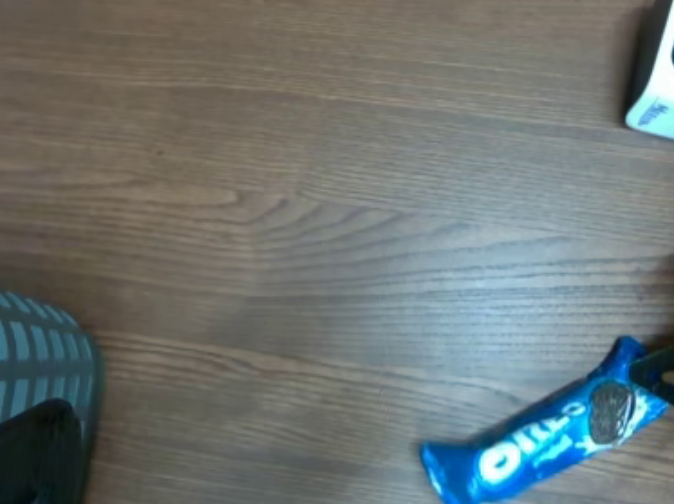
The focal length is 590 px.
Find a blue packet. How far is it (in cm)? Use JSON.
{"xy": [586, 418], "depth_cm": 41.7}
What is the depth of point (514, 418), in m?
0.441
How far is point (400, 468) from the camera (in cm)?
43.4
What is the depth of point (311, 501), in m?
0.429
